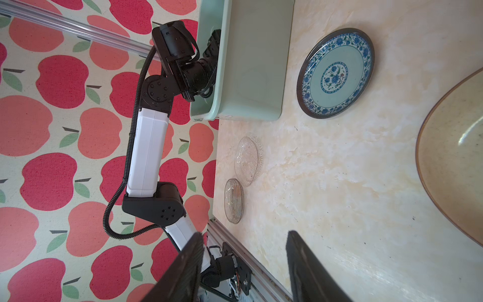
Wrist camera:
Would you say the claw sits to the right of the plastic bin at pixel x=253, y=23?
No
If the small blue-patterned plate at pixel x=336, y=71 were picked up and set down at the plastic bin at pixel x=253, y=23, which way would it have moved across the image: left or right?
Left
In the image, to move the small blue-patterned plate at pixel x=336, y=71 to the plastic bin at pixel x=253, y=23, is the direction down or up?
Up
